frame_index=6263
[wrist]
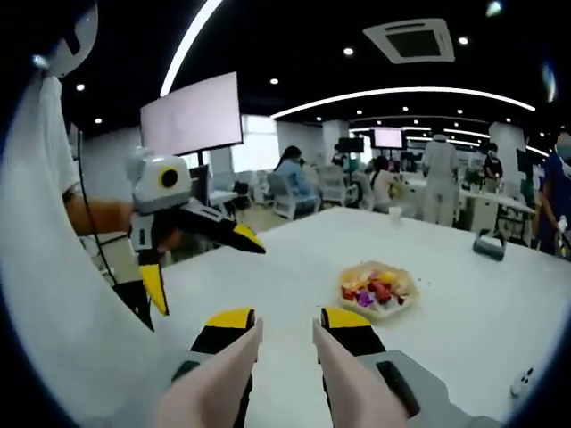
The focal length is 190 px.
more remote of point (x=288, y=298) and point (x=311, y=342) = point (x=288, y=298)
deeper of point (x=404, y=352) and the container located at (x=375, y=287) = container located at (x=375, y=287)
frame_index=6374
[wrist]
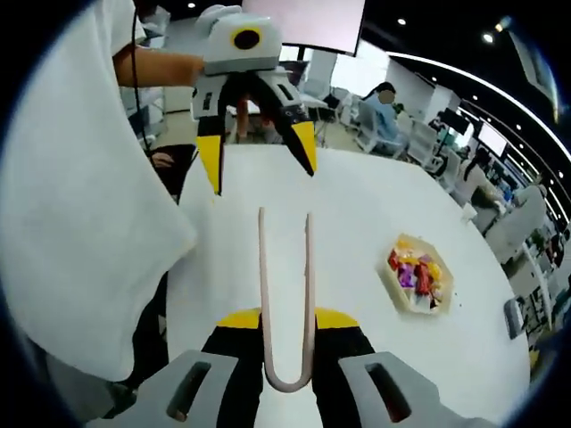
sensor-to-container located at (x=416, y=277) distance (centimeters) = 31.4
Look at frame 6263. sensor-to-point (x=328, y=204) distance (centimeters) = 271.6
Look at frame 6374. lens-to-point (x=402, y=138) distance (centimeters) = 158.7
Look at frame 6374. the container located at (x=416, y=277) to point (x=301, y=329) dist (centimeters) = 26.1
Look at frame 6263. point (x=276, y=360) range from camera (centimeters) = 26.8
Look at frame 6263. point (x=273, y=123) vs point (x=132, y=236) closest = point (x=132, y=236)
